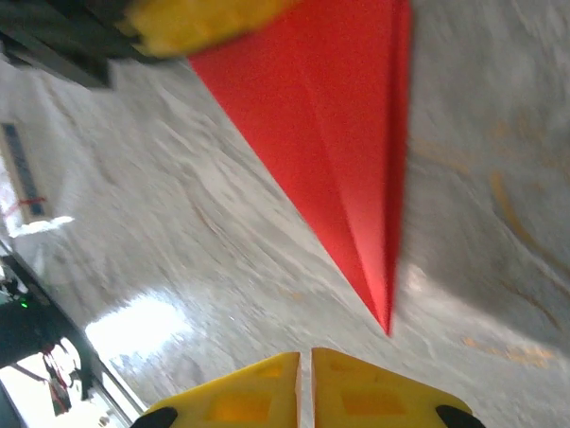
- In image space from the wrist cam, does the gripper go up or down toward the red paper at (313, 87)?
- Up.
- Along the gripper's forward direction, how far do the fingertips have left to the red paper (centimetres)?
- 6.1 cm.
